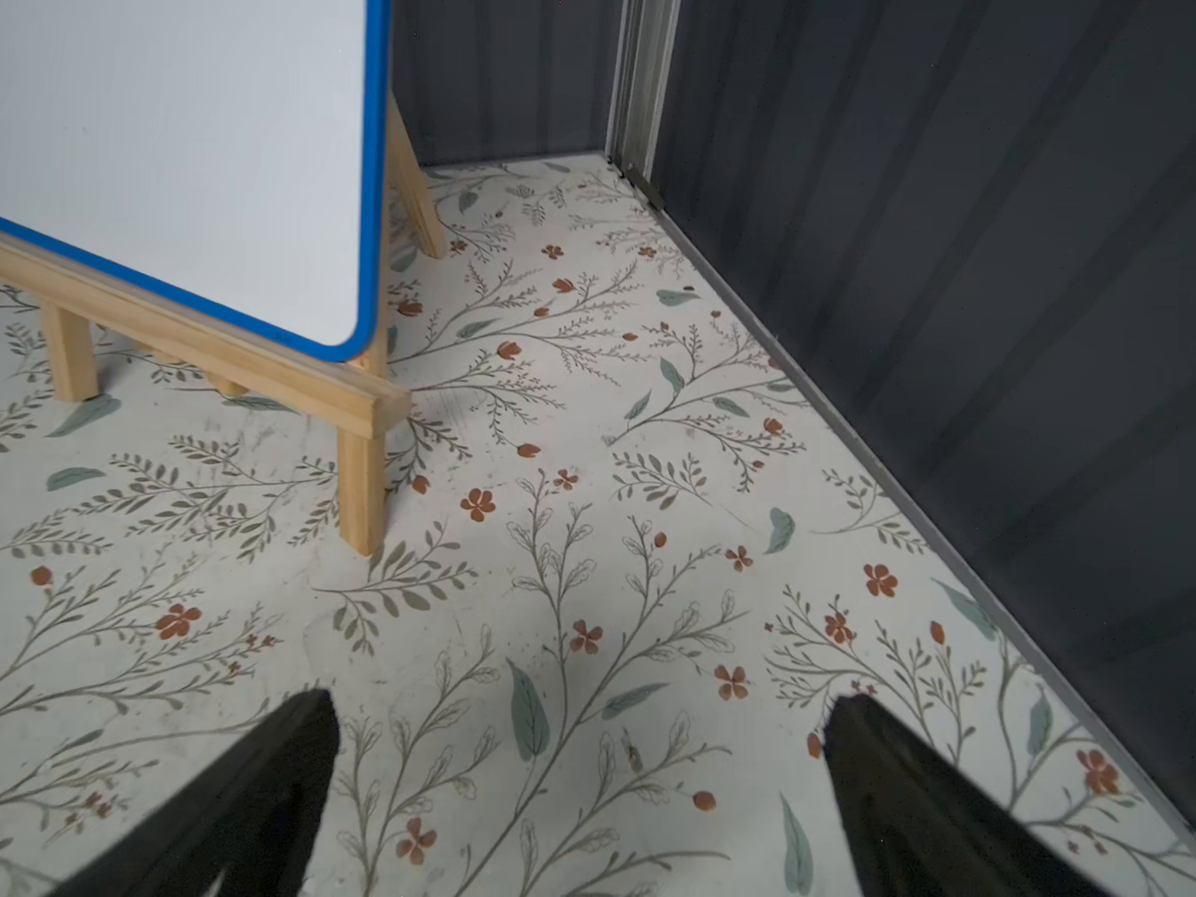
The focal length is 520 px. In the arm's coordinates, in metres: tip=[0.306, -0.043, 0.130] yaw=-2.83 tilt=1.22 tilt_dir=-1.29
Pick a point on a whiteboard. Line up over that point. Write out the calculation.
Whiteboard: at (147, 130)
Where the gripper would land: (559, 831)
Offset right in the image ≈ -0.161 m
Offset up in the image ≈ 0.169 m
Image right, in the arm's axes = (cos(yaw), sin(yaw)) = (cos(-2.83), sin(-2.83)) = (-0.952, -0.307)
Image up, in the arm's axes = (-sin(yaw), cos(yaw)) = (0.307, -0.952)
Move = offset right * image right + offset up * image up = -0.161 * (-0.952, -0.307) + 0.169 * (0.307, -0.952) = (0.205, -0.111) m
New position = tip + move = (0.306, -0.043) + (0.205, -0.111) = (0.511, -0.154) m
Length of the move = sqrt(0.205^2 + (-0.111)^2) = 0.233 m
Lined up to begin with (within 0.02 m)? 0.233 >= 0.02, so no
